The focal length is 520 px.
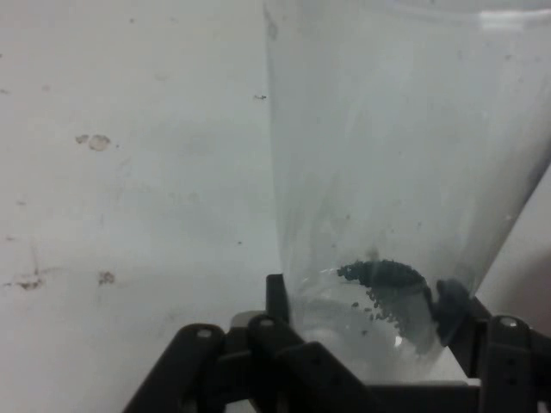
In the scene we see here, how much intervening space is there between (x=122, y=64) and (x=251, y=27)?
9.6 centimetres

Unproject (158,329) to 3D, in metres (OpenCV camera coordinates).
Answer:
(-0.052, 0.055, 0.234)

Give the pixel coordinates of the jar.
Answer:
(405, 172)

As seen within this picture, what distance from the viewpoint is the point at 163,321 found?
0.776 ft

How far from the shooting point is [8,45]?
0.366 meters

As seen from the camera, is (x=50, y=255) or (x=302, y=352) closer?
(x=302, y=352)

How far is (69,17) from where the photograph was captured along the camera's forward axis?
388mm

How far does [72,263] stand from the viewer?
256 millimetres

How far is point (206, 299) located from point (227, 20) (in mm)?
231

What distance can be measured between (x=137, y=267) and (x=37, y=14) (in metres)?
0.246

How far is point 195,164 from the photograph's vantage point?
297mm

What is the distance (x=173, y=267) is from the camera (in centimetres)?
25.4

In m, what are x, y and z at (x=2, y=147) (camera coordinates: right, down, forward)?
(-0.159, -0.034, 0.305)

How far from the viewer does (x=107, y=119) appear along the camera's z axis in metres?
0.320

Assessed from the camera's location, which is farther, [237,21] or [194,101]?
[237,21]

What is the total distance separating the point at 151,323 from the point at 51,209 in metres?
0.090

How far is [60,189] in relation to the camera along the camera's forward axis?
0.935 feet

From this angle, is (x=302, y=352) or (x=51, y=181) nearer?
(x=302, y=352)
